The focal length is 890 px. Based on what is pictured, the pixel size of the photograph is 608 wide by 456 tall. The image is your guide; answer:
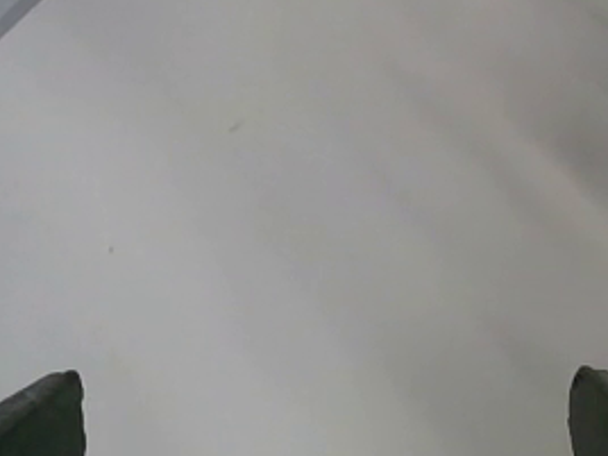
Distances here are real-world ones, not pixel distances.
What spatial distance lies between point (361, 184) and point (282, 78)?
3.45 inches

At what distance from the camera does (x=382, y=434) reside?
46.1 centimetres

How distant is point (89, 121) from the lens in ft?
1.882

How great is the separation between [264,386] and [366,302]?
7.3cm

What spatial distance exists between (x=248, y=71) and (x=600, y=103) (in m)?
0.209

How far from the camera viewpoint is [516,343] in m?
0.456

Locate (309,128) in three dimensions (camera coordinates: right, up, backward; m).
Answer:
(0.004, 0.058, -0.528)

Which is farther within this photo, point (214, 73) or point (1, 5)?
point (1, 5)

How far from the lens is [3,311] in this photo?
0.550 meters

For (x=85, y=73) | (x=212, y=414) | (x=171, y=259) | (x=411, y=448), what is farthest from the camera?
(x=85, y=73)

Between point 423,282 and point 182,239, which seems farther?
point 182,239

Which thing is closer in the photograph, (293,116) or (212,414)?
(212,414)

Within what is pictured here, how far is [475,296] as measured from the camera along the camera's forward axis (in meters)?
0.470

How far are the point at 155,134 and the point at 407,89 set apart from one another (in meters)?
0.158

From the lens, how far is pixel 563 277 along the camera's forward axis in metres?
0.460

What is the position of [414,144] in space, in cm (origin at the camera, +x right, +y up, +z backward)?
(6.3, 4.7, -50.6)

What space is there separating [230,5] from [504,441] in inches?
12.43

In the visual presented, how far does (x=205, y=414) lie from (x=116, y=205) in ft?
0.471

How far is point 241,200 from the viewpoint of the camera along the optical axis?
52.7 centimetres

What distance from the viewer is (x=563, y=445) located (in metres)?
0.434

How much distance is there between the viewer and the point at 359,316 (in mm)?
485

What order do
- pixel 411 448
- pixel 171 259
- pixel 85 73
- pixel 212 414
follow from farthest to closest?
pixel 85 73
pixel 171 259
pixel 212 414
pixel 411 448

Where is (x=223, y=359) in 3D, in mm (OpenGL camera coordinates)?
(-45, -75, -500)
